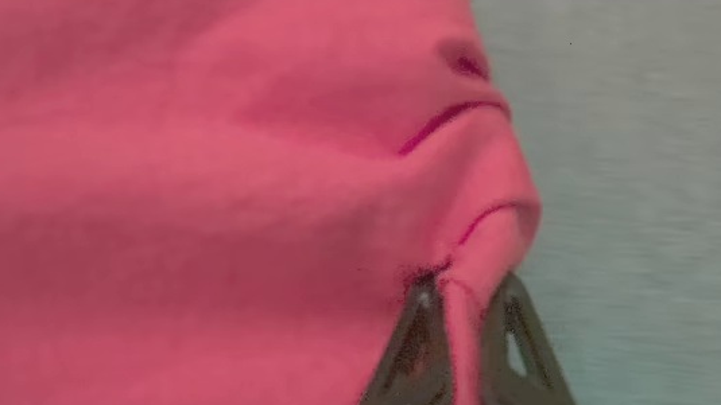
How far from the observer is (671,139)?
0.168 metres

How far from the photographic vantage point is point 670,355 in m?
0.142

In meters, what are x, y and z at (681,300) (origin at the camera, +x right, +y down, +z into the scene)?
(0.076, 0.023, 0.148)

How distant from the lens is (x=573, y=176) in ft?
0.529

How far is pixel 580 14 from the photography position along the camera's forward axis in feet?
0.611

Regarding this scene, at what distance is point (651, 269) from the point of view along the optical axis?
0.151 metres

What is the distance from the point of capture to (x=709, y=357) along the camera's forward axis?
143 millimetres

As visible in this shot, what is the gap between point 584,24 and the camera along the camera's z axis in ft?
0.605

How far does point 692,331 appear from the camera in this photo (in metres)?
0.145

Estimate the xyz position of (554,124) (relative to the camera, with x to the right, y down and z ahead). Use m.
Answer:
(0.050, -0.020, 0.168)

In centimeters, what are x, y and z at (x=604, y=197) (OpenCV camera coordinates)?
(6.1, -0.1, 15.9)

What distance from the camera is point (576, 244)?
153 millimetres
